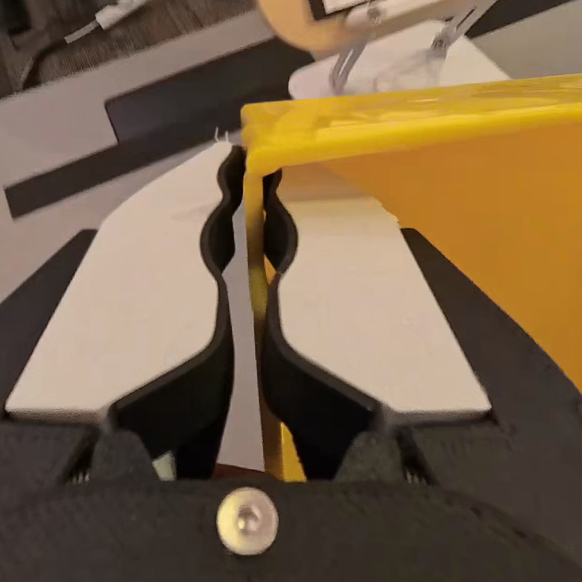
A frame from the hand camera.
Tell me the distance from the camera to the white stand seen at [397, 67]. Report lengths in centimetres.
53.0 cm
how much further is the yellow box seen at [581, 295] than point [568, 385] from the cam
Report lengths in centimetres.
15.7 cm
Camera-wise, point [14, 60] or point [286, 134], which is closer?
point [286, 134]
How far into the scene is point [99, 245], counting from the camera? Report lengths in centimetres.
8.8 cm
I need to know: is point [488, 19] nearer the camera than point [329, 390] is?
no
